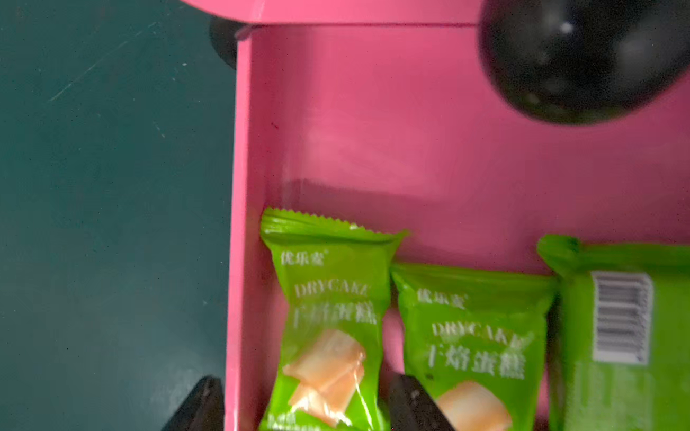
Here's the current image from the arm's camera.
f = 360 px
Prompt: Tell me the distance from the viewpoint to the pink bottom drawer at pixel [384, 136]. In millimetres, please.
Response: Estimated at 149mm.

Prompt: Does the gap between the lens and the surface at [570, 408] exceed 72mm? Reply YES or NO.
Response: YES

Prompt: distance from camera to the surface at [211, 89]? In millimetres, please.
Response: It's 170mm away.

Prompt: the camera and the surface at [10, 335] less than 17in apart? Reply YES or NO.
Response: YES

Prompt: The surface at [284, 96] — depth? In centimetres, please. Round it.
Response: 15cm.

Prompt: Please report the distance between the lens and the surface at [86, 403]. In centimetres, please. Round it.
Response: About 17cm.

